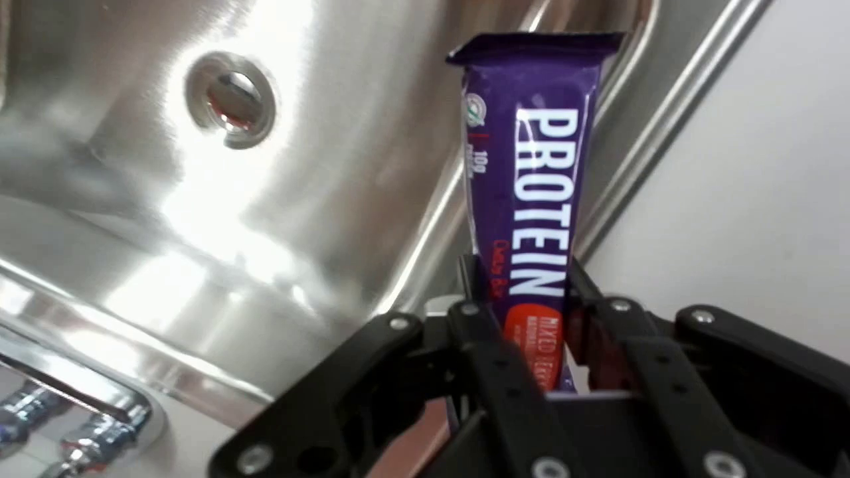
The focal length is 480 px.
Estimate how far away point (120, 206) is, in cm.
39.5
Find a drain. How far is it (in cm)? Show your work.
Location: (228, 90)
Opposite edges: (192, 70), (270, 127)
Span in pixels = sqrt((270 - 192)**2 + (127 - 70)**2) = 97 px
Actual span ~ 6.7 cm
Depth = focal length * actual span / span in pixels = 480 * 6.7 / 97 = 33.2 cm
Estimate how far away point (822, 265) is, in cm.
20.5
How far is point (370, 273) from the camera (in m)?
0.375
